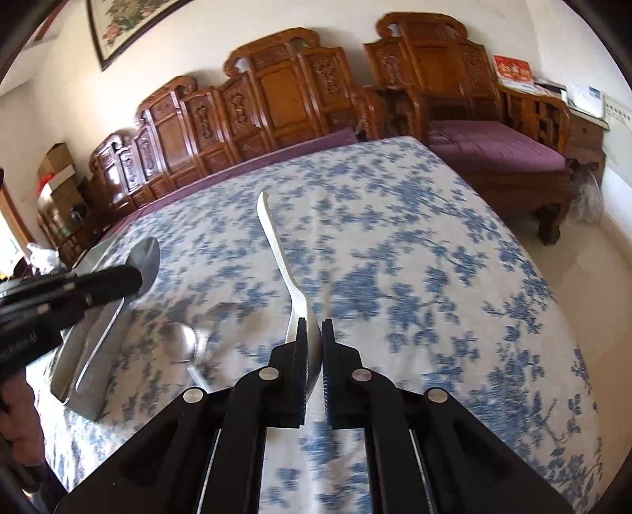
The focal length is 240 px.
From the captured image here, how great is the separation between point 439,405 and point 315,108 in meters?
1.244

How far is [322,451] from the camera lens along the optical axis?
13.4 cm

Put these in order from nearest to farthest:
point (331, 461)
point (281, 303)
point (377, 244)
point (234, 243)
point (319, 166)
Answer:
point (331, 461) → point (281, 303) → point (377, 244) → point (234, 243) → point (319, 166)

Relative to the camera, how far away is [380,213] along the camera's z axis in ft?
1.018

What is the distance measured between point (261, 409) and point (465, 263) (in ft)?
0.758

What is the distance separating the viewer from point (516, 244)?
205 mm

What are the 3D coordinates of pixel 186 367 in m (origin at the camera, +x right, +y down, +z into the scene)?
(-0.136, 0.106, 0.216)

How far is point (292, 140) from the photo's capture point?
43.40 inches

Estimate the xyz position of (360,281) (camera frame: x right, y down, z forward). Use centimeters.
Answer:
(4.6, 1.4, 23.8)

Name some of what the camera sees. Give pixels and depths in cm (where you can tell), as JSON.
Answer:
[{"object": "white plastic spoon", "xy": [277, 245]}, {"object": "metal tray", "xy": [89, 348]}, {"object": "blue-flowered cloth", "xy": [395, 257], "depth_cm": 24.7}]

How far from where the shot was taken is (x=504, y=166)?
0.529m

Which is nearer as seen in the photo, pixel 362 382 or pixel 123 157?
pixel 362 382

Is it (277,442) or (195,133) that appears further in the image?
(195,133)

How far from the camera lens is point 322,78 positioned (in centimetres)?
92.0

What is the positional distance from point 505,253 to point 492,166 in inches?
21.81

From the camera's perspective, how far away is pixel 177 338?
24.7 cm

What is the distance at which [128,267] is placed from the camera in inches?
4.56

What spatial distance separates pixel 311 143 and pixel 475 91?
93.5 centimetres
